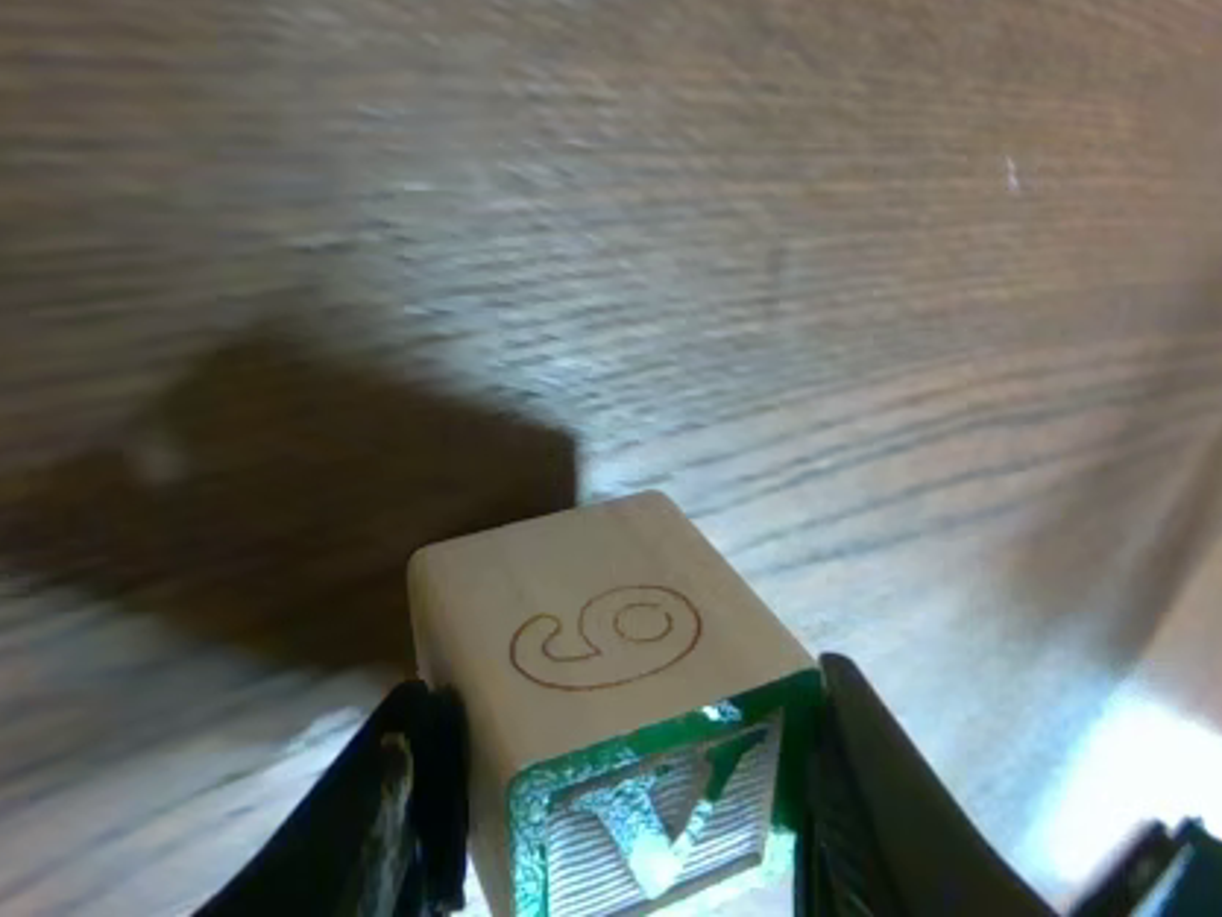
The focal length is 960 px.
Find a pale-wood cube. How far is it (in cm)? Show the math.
Position in the image: (634, 678)
Edge pixels: (472, 747), (808, 653)
Apparent size = sqrt((808 - 472)^2 + (747 - 653)^2) = 349 px
Actual size ≈ 2.9 cm
Depth = focal length * actual size / apparent size = 960 * 2.9 / 349 = 8.0 cm
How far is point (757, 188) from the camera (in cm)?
11.1
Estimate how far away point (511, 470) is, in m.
0.102
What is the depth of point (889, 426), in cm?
15.4
